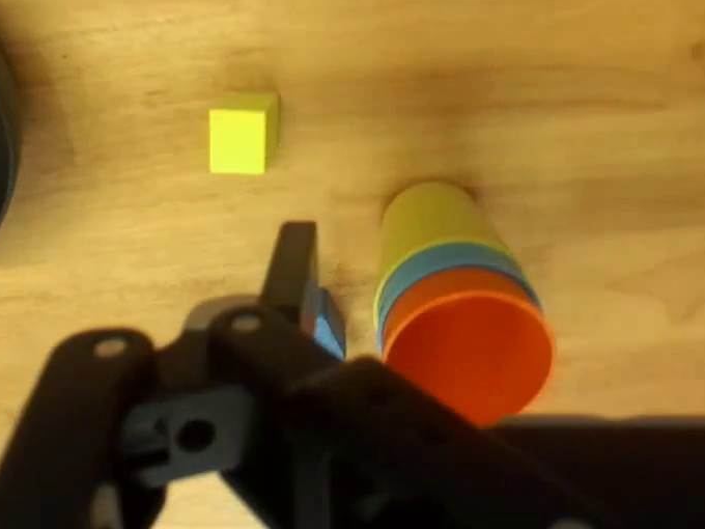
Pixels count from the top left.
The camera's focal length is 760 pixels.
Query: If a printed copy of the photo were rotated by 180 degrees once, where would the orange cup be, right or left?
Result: left
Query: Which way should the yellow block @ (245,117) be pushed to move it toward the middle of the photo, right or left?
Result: right
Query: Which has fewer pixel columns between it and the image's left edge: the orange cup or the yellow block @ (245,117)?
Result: the yellow block
